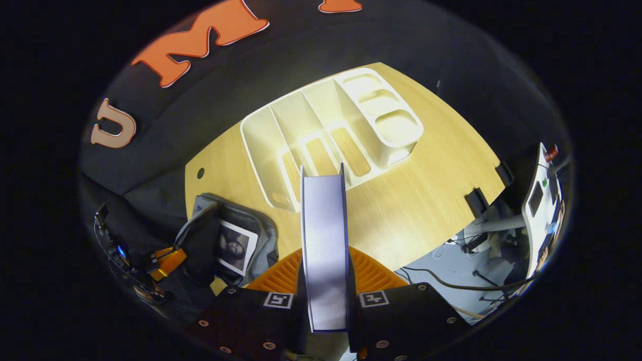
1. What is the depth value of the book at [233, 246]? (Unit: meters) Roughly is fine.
Estimated at 0.40 m.
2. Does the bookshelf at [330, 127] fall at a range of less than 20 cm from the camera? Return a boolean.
false
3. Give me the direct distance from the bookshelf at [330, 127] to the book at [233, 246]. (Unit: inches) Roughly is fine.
Around 19 in.
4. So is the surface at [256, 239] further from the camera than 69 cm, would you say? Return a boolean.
false
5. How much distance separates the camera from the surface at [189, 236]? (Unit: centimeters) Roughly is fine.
31 cm or so.
